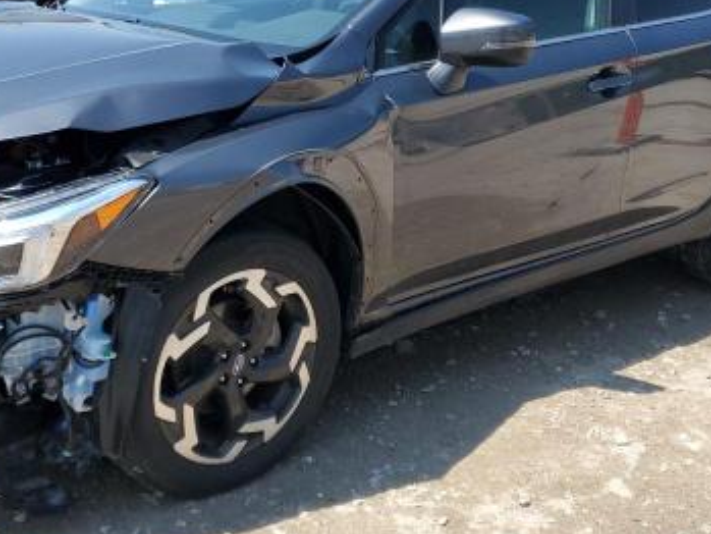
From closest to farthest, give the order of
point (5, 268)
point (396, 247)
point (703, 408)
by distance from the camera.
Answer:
point (5, 268), point (396, 247), point (703, 408)

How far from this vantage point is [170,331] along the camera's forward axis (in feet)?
9.26

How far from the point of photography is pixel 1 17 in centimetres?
358

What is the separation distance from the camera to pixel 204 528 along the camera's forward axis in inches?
119

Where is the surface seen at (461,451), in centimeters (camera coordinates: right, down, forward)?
(35, 61, 357)

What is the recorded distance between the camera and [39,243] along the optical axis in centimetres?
252

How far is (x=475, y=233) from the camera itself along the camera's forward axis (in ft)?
11.9

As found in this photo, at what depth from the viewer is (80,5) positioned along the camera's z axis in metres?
3.96

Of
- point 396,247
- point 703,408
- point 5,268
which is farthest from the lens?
point 703,408

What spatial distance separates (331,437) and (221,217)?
3.49 feet

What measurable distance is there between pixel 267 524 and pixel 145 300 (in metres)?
0.79

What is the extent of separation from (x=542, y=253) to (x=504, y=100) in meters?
0.67

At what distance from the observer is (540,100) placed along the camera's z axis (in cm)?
369

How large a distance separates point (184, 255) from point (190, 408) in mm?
473

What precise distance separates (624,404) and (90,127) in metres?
2.33

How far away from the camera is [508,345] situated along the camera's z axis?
440 cm

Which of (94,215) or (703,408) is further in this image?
(703,408)

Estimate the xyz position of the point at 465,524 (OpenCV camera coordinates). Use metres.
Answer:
(0.32, 0.75, 3.17)

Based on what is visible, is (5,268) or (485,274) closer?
(5,268)

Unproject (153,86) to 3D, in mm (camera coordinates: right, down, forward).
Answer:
(-539, -482, 2763)

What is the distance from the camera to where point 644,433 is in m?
3.80

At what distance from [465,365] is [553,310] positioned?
78 cm

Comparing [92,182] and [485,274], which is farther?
[485,274]
